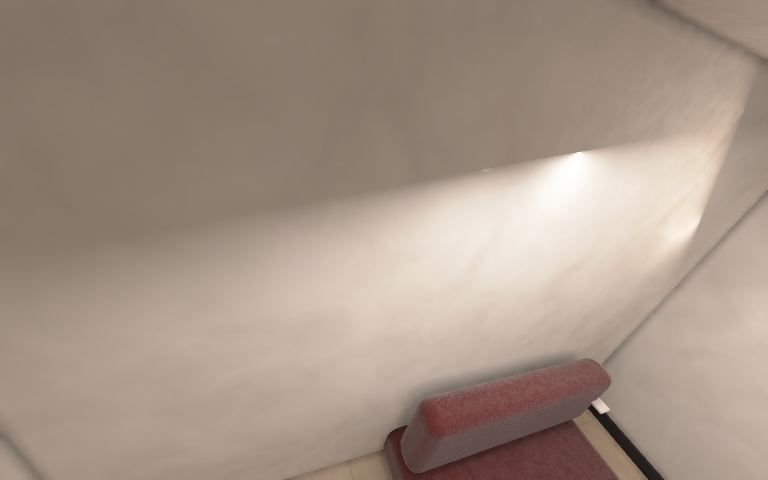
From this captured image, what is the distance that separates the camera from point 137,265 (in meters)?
0.818

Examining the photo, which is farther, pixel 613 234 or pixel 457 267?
pixel 613 234

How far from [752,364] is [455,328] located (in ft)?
6.319

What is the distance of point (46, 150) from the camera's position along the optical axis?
2.038 feet

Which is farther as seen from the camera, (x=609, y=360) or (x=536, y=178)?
(x=609, y=360)

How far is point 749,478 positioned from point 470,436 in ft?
5.982

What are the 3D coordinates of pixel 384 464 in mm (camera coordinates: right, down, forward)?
(3, 1479, 2056)

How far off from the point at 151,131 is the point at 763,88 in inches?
85.02

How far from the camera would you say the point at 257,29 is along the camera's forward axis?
0.623m

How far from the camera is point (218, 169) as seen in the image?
749 mm

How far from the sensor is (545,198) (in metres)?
1.208

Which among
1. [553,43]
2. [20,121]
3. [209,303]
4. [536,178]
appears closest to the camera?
[20,121]

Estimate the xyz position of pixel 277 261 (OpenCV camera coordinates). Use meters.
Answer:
(-0.327, 0.066, 0.958)

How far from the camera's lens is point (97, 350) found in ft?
3.035

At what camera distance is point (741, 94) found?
124.5cm

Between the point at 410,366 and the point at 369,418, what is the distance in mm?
471

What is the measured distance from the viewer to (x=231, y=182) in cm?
77.7

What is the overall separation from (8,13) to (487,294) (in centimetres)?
157.8

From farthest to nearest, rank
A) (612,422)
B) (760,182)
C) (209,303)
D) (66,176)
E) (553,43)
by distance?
(612,422) → (760,182) → (209,303) → (553,43) → (66,176)

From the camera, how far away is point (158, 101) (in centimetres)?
63.6

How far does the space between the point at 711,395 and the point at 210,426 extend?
2987 mm

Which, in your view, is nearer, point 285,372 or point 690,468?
point 285,372

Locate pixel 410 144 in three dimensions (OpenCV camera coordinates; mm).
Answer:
(75, -270, 882)
